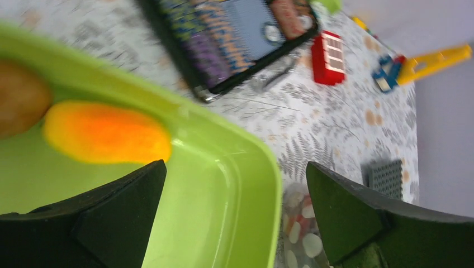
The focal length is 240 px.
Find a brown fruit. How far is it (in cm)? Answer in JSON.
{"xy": [25, 92], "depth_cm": 19.7}
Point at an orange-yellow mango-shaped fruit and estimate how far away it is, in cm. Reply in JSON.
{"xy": [101, 133], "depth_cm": 22.5}
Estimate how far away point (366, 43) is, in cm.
60.9
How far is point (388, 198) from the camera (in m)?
0.088
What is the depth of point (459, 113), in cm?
65.2
